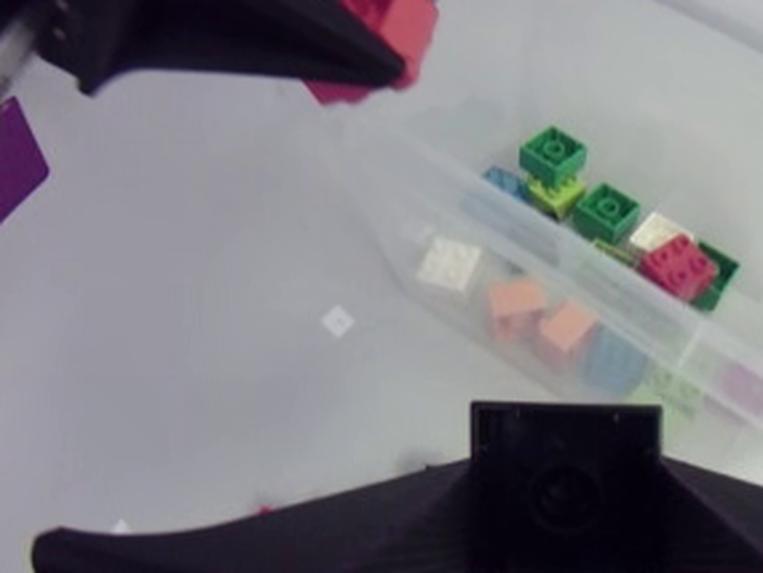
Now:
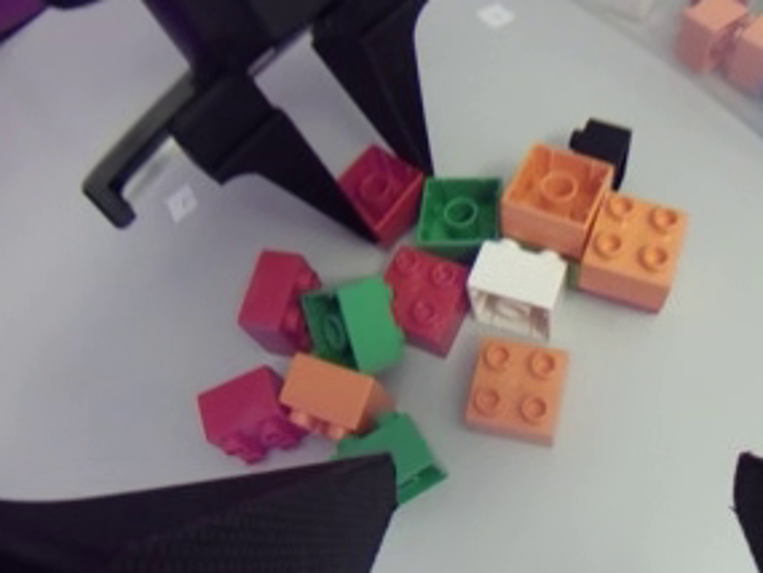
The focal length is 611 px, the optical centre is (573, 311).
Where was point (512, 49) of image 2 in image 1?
[357, 360]
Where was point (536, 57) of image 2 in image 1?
[378, 367]
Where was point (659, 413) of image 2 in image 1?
out of view
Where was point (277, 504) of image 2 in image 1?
on the gripper
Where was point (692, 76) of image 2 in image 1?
[515, 365]
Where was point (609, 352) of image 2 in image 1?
out of view
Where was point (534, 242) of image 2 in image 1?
out of view
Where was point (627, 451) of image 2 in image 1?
out of view
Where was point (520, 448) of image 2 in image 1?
out of view
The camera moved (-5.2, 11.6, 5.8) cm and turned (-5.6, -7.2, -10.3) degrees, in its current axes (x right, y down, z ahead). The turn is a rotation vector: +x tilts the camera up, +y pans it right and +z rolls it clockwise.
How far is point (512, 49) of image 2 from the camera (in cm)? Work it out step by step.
In image 1: (357, 360)
Lens distortion: too large to triangulate
Estimated depth: about 30.4 cm
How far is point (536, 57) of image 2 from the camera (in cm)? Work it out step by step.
In image 1: (378, 367)
Lens distortion: too large to triangulate
Estimated depth: about 30.2 cm
